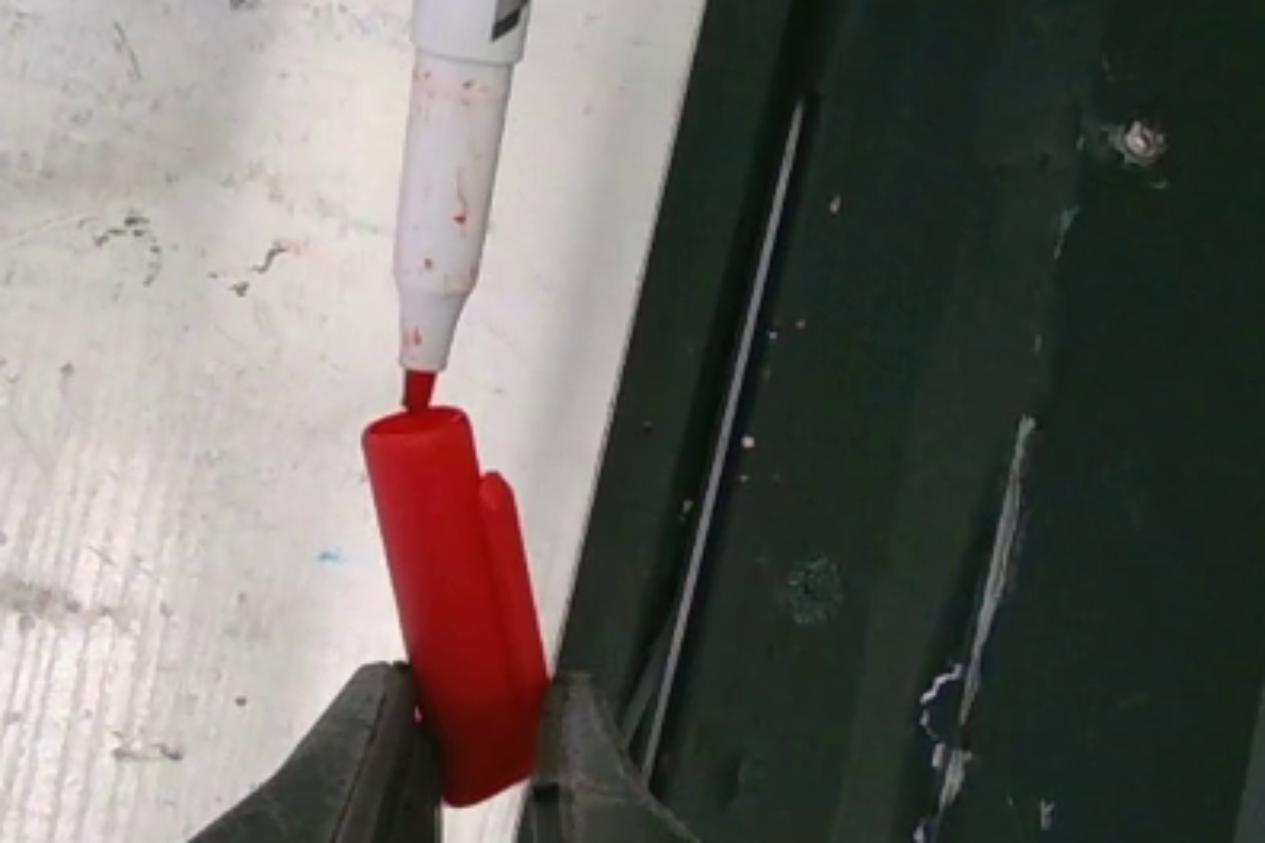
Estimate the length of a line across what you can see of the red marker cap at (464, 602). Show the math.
Actual span: about 1.3 cm
Endpoints: (402, 616), (527, 589)
Span in pixels = sqrt((527 - 402)^2 + (616 - 589)^2) = 128 px
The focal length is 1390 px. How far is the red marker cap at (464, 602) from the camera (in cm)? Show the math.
Depth = focal length * actual span / span in pixels = 1390 * 1.3 / 128 = 14.1 cm
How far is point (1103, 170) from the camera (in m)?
0.317
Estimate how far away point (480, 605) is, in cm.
13.6
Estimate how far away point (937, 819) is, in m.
0.302
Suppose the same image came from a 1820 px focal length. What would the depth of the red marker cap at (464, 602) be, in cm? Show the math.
Depth = focal length * actual span / span in pixels = 1820 * 1.3 / 128 = 18.5 cm
